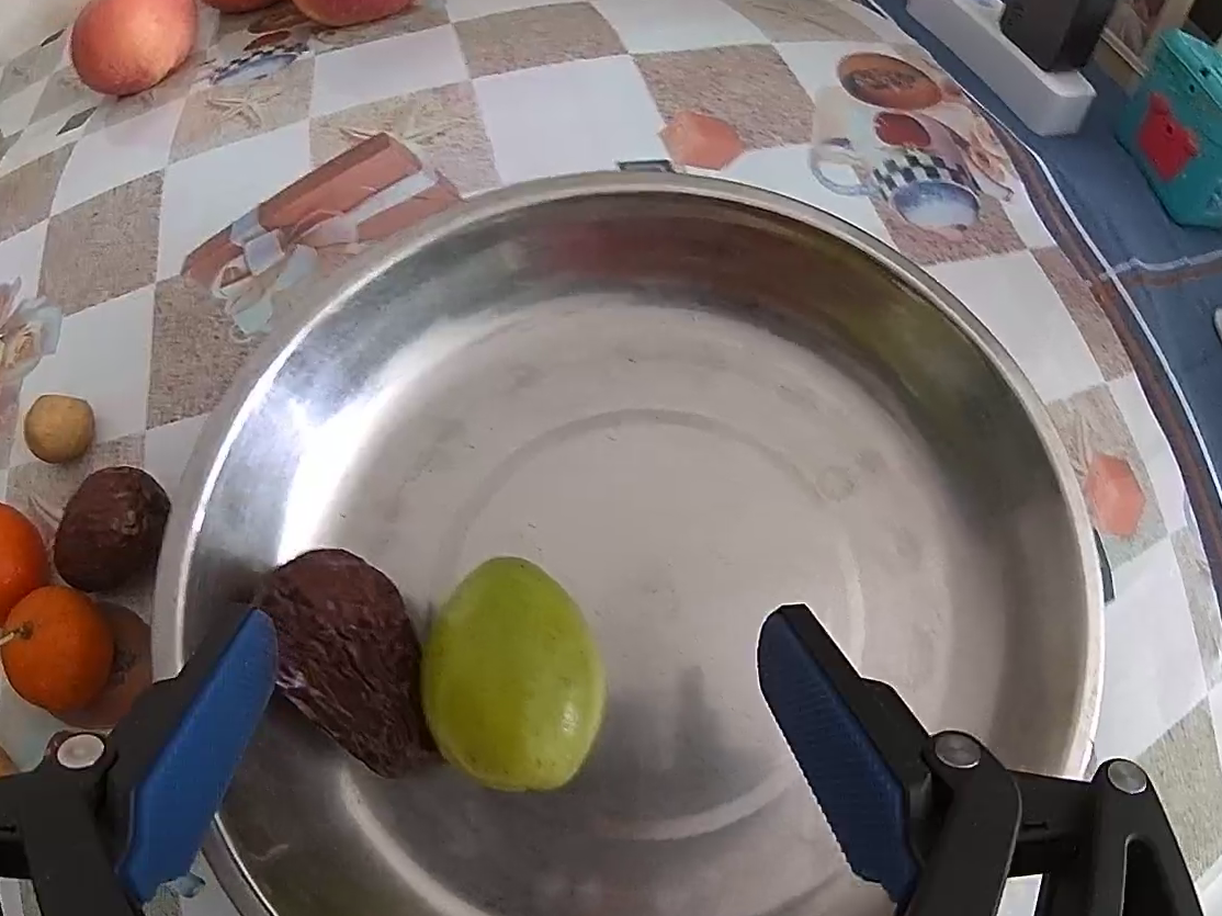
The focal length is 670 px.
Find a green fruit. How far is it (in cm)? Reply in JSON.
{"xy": [512, 674], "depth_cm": 13.1}
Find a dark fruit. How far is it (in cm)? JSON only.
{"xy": [348, 644], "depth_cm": 14.2}
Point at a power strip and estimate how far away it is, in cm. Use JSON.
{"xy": [951, 6], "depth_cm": 25.8}
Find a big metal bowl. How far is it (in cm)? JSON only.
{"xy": [689, 396], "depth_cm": 19.3}
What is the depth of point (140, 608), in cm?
17.9
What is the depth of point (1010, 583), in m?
0.145
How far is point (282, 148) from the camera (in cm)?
24.9
